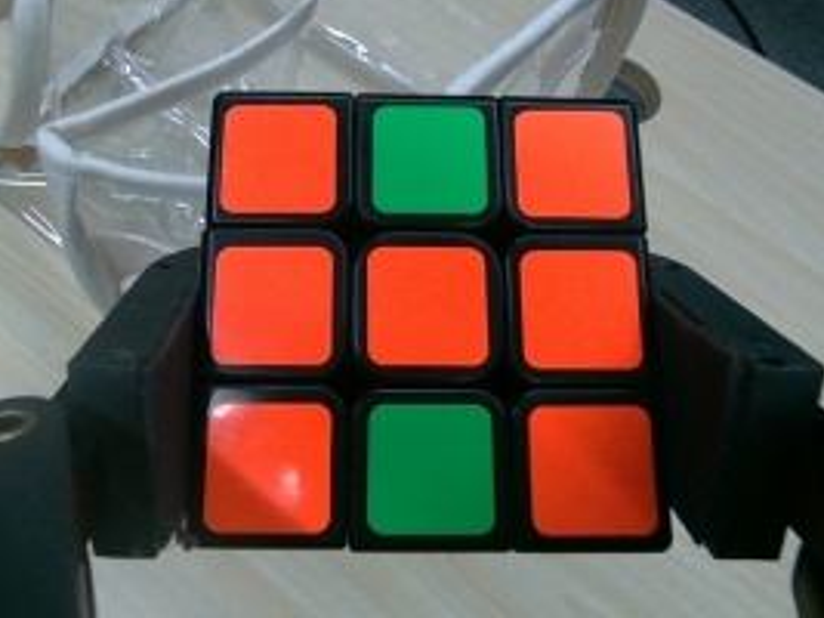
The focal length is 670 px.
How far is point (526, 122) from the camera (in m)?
0.087
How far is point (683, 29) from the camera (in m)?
0.422
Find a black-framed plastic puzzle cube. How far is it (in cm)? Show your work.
Pixel: (427, 322)
Opposite edges: (428, 549), (436, 98)
Size in pixels = √((436 - 428)² + (549 - 98)²) = 451 px
True size ≈ 5.5 cm
Distance = focal length × true size / size in pixels = 670 × 5.5 / 451 = 8.2 cm
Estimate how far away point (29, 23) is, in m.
0.197
